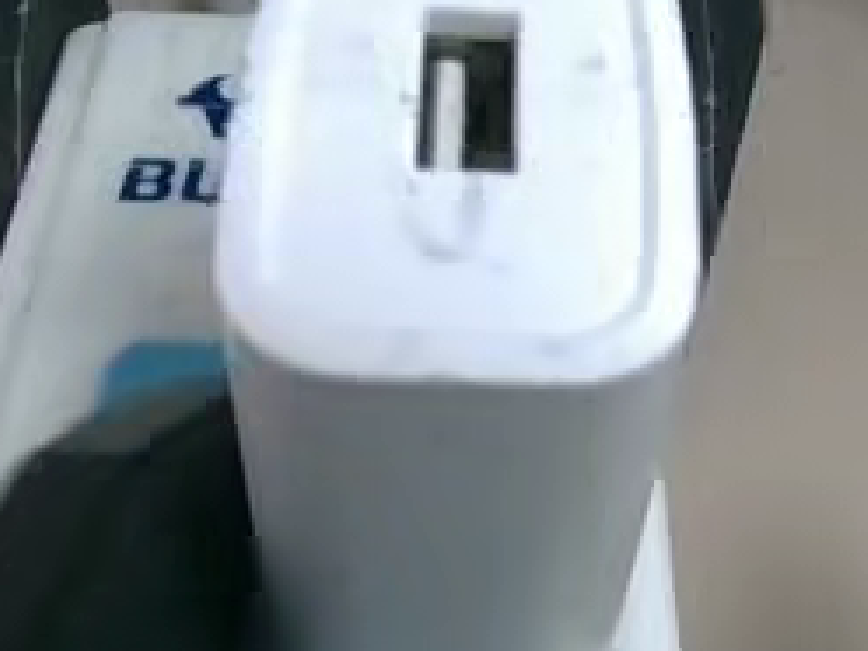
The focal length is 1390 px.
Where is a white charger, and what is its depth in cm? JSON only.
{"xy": [463, 155], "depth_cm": 8.4}
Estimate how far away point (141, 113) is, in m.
0.141
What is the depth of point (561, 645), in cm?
8.7
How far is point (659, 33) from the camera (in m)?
0.088
